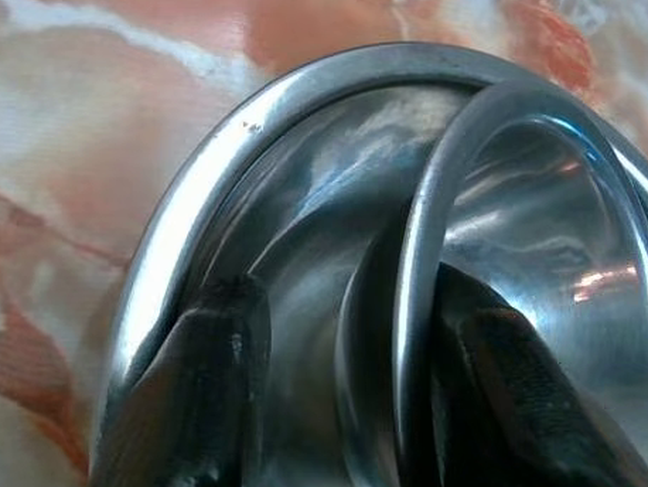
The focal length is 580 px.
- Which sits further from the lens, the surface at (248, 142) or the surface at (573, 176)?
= surface at (573, 176)
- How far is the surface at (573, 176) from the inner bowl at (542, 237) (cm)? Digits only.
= 1.6
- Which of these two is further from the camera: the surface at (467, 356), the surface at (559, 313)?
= surface at (559, 313)
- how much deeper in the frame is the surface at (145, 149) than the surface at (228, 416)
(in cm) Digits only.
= 8.0
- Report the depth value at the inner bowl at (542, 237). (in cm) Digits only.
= 14.5
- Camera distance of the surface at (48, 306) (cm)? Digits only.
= 11.8
